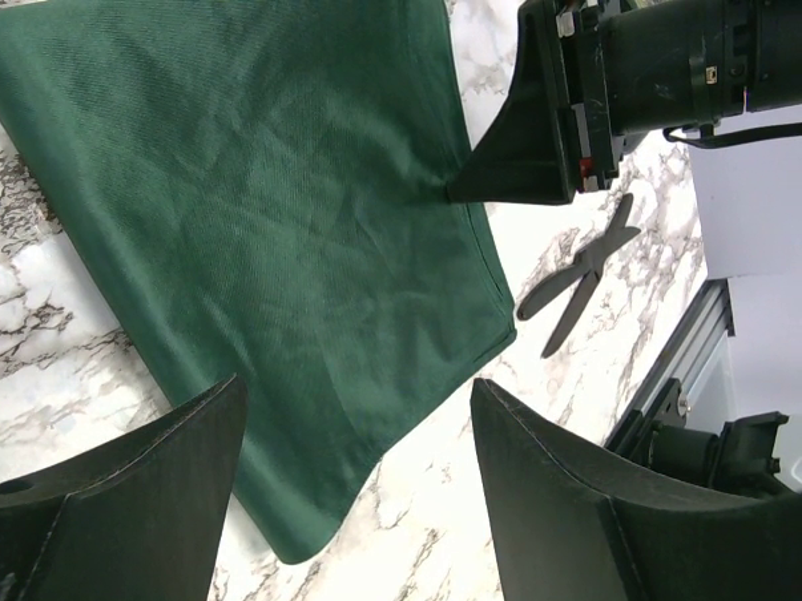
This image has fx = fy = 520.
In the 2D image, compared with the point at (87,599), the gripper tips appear higher.
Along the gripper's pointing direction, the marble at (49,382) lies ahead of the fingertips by 2.8 cm.
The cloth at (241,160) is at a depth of 24.3 cm.
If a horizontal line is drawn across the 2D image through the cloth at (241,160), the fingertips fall below it.
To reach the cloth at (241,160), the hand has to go left.
